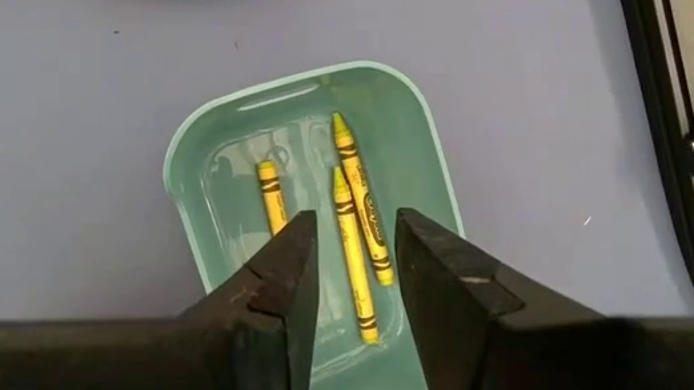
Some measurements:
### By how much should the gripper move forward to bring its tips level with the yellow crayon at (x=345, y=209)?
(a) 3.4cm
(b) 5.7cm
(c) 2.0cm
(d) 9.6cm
(d)

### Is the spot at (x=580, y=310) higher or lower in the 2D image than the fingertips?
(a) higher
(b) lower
(b)

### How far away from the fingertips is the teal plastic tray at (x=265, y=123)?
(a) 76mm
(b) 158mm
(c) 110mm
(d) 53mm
(c)

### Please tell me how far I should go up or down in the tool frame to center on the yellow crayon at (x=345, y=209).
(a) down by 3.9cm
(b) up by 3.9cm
(a)

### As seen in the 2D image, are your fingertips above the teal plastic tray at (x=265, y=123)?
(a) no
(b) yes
(a)

